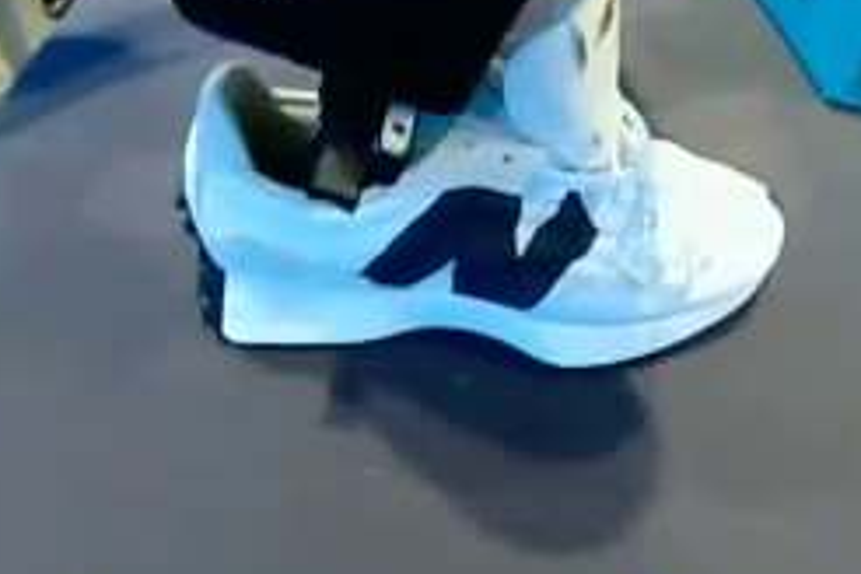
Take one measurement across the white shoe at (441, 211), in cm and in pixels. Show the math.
Actual span ≈ 22.0 cm
Endpoints: (212, 285), (666, 140)
Span in the image = √((666 − 212)² + (285 − 140)²) = 477 px
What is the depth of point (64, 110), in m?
0.472
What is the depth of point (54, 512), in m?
0.296
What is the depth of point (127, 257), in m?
0.384
